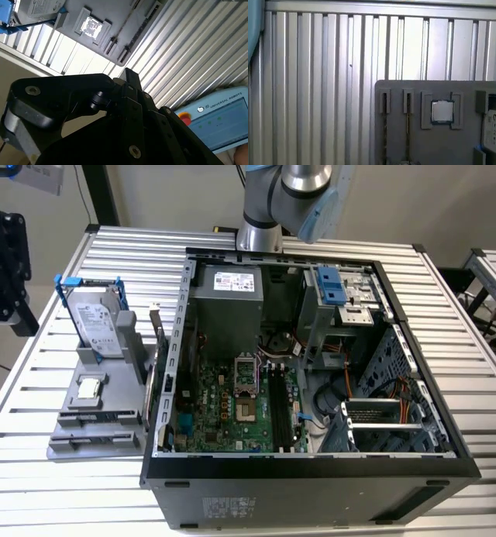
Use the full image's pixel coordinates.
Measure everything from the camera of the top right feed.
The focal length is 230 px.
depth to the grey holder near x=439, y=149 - 37.0 cm
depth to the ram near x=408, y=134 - 36.4 cm
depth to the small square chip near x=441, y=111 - 35.3 cm
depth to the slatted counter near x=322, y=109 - 37.0 cm
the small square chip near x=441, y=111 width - 3.3 cm
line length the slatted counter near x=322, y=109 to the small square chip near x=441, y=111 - 18.9 cm
